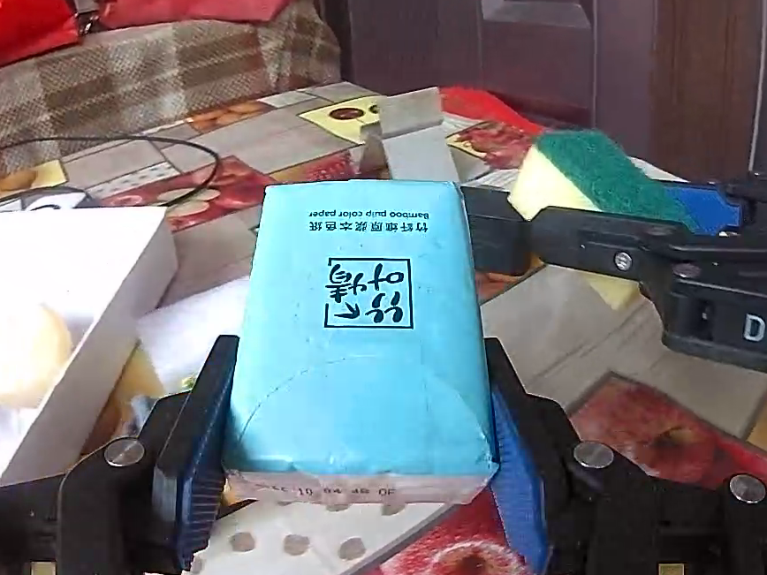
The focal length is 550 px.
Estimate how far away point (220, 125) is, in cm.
59.8
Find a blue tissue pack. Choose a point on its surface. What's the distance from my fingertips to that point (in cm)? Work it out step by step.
Where the fingertips would meet: at (353, 363), depth ≈ 13.1 cm
Blue tissue pack: at (360, 395), depth ≈ 9.4 cm
Ahead = object depth - fingertip depth = 9.4 - 13.1 = -3.7 cm
Right of the fingertips ≈ 0.1 cm
Down from the fingertips ≈ -0.4 cm
Straight-line distance = √(ahead² + right² + down²) = √((-3.7)² + 0.1² + (-0.4)²) = 3.7 cm
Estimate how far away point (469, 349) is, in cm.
10.1
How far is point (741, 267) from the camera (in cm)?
10.6
